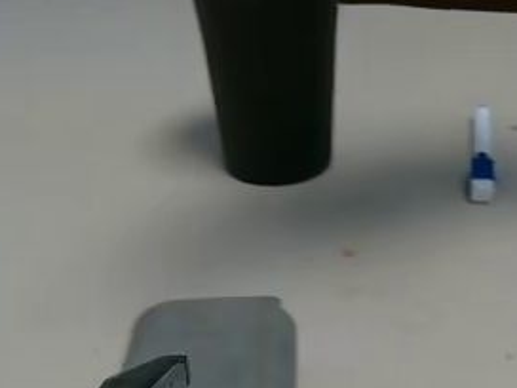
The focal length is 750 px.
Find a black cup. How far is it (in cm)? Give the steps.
Pixel: (268, 46)
Endpoints: (210, 63), (334, 45)
Apparent span = √((334 - 210)² + (63 - 45)²) = 125 px
Physical span ≈ 6.0 cm
Depth = focal length · physical span / apparent span = 750 · 6.0 / 125 = 36.0 cm
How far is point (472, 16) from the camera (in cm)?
62.7
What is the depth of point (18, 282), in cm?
32.5
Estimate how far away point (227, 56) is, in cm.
35.1
